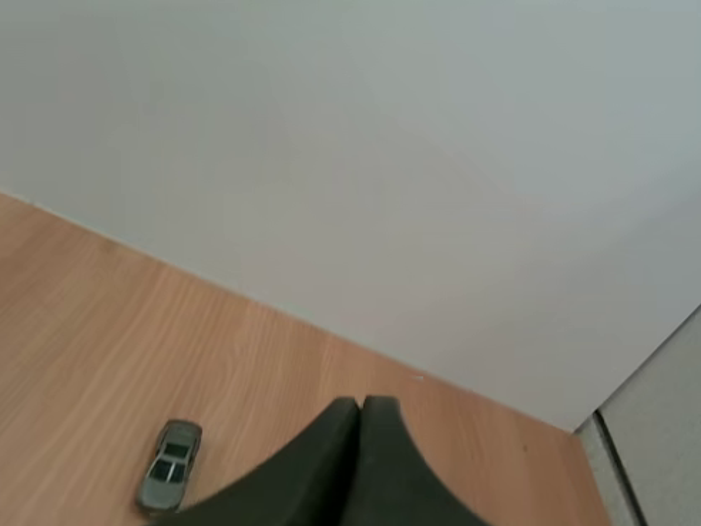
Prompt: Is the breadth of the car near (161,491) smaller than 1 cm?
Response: nope

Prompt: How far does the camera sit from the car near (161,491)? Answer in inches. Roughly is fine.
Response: 13 in

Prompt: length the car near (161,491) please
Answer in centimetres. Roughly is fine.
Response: 6 cm

